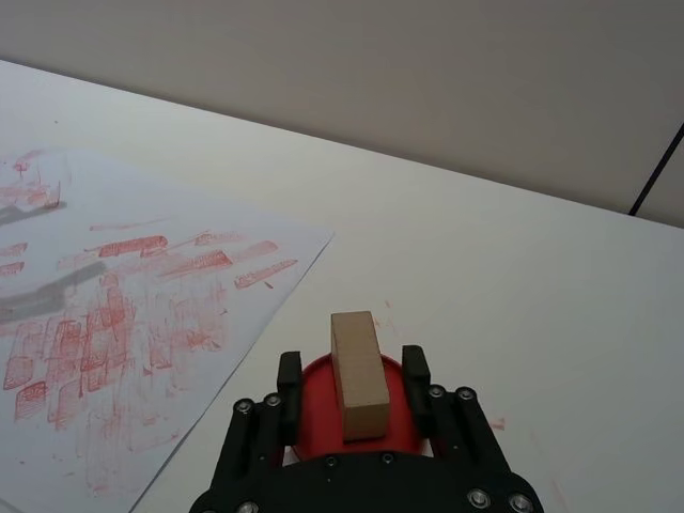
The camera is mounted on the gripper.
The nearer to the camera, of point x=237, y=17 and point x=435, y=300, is point x=435, y=300.
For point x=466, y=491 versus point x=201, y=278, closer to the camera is point x=466, y=491.
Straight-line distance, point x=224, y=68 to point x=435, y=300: 300 millimetres.
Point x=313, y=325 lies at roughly 244 millimetres from the camera.
